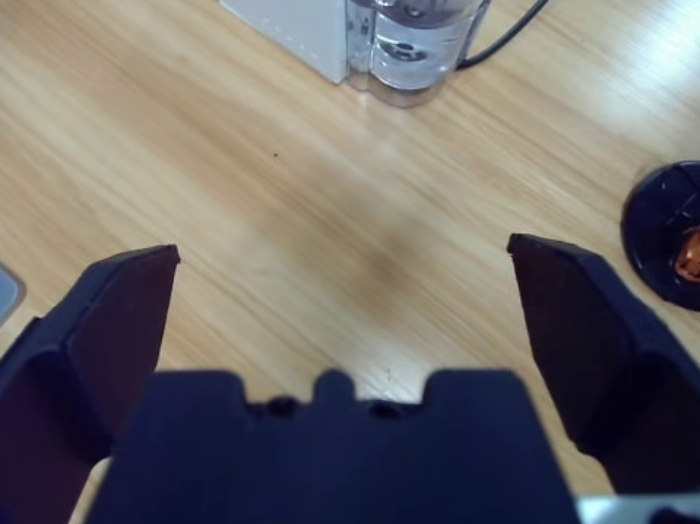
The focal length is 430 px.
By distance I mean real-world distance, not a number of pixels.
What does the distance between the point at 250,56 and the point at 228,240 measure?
0.152 metres

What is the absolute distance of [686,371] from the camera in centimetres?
6.9

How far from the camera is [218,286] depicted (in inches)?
12.40

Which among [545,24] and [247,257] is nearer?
[247,257]

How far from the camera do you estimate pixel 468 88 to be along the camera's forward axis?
1.130ft

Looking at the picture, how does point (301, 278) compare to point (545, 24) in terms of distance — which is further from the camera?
point (545, 24)

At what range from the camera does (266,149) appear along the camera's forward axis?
0.335 meters

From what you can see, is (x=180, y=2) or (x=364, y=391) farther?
(x=180, y=2)

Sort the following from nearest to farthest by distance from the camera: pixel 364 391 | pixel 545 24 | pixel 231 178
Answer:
pixel 364 391 → pixel 231 178 → pixel 545 24

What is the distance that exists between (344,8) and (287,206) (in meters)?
0.135

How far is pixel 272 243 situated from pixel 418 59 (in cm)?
16.0

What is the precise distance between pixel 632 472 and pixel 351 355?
23.6 cm

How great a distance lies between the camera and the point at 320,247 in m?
0.321

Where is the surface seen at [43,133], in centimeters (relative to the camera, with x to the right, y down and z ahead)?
(-24.3, -10.2, 33.5)

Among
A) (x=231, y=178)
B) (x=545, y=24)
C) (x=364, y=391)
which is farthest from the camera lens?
(x=545, y=24)

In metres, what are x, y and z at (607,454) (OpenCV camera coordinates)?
(0.049, 0.037, 0.085)

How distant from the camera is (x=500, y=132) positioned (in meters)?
0.339

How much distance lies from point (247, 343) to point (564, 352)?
0.247 metres

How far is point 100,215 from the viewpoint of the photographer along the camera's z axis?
1.061 ft

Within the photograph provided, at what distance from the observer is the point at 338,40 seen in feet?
0.960

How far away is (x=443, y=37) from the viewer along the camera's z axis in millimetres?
268

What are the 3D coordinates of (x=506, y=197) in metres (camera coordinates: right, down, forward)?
(0.116, -0.048, 0.329)

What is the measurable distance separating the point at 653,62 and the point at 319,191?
282mm
